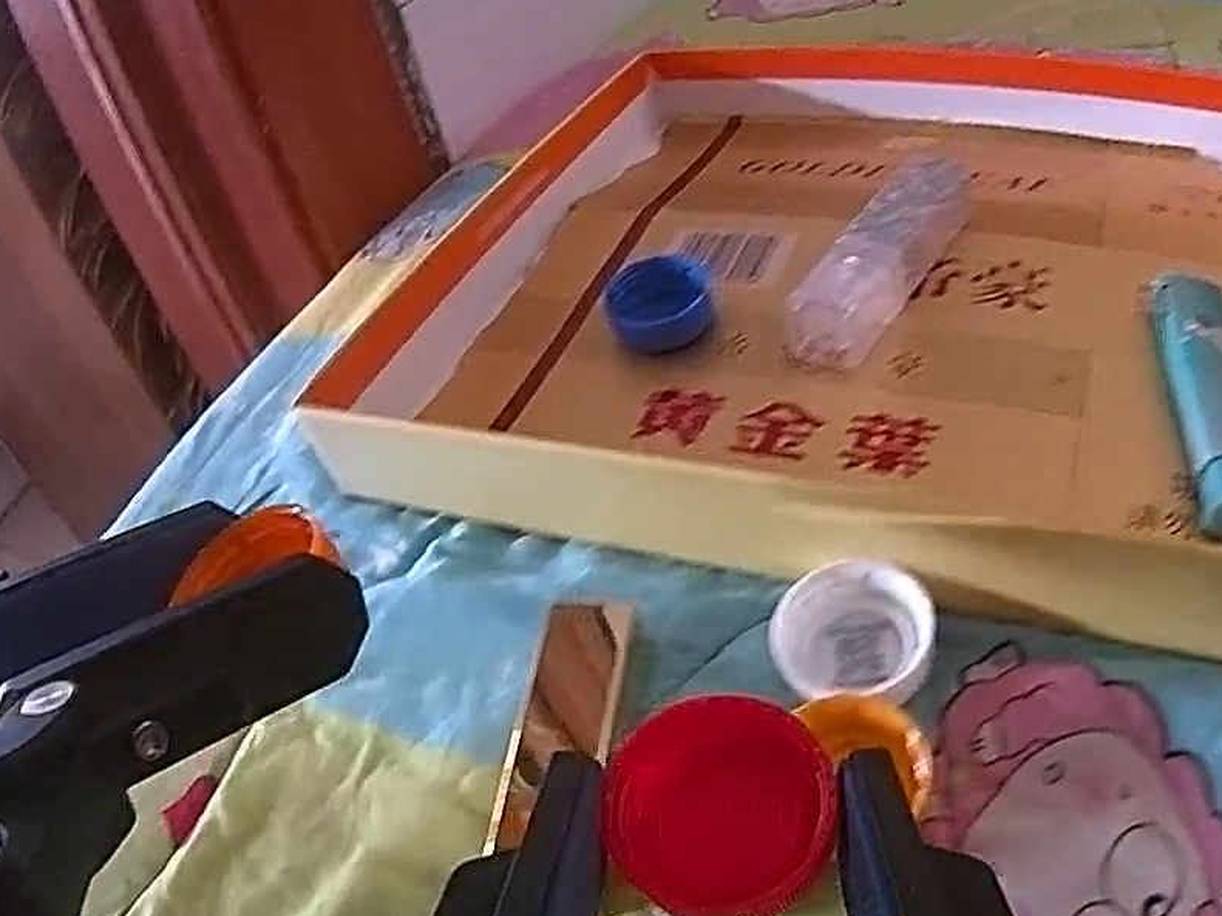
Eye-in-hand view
With the white cap near [856, 637] as the fixed target, is the red lid moved down or up in the image?
up
Moving the gold bar toward the white cap near [856, 637]: is that a move to the left or to the right in this view?
right
Assuming the gold bar stays put, should the teal lighter be carried down or up in the picture to reach it?
down
Which is it in the photo: is the white cap near [856, 637] to the left or to the right of the blue cap near [660, 305]?
right
compared to the red lid, is the blue cap near [660, 305] closer to or farther from the camera?
farther
Is the blue cap near [660, 305] thinner than 0.02 m across? (Y/N)
N.
If the blue cap near [660, 305] were picked up and set down at the teal lighter, which way would it have moved across the image: left or right?
right
Is the teal lighter to the left or right of the red lid in the image?
right
